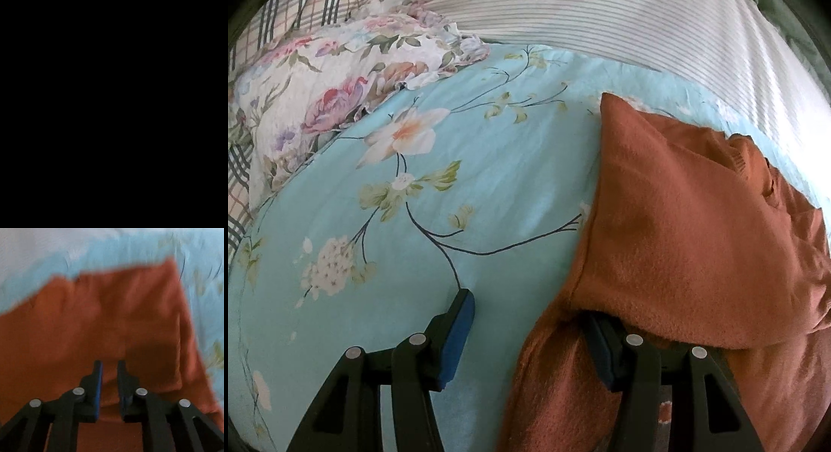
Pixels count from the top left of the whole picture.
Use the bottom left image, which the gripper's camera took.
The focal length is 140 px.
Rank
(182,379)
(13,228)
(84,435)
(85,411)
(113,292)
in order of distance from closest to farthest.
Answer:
(85,411) → (182,379) → (84,435) → (113,292) → (13,228)

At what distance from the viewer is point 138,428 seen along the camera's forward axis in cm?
10.8

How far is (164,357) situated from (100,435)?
0.327 feet

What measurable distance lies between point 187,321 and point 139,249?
191mm

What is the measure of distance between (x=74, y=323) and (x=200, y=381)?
0.558 feet

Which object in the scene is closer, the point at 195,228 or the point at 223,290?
the point at 223,290

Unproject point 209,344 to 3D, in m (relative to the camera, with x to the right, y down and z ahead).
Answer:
(0.102, 0.007, 0.124)

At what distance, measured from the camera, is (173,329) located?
0.407ft

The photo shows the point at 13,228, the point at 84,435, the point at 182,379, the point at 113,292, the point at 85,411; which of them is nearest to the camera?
the point at 85,411

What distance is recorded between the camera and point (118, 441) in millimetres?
111

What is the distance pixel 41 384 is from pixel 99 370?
0.112 meters

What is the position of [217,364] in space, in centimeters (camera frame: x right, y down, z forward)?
(10.6, 2.7, 11.2)

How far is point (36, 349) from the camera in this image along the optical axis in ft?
0.653

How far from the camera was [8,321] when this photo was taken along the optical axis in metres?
0.265

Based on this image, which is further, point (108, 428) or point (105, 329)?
point (105, 329)

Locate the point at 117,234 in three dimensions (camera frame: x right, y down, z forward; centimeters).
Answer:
(1.6, -25.7, 27.7)

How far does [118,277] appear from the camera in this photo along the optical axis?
19.3 centimetres

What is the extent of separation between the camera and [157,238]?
237 millimetres

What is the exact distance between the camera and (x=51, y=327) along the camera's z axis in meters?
0.206

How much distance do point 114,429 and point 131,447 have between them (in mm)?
25

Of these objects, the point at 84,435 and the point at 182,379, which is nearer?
the point at 182,379

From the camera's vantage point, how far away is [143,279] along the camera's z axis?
16.5 cm
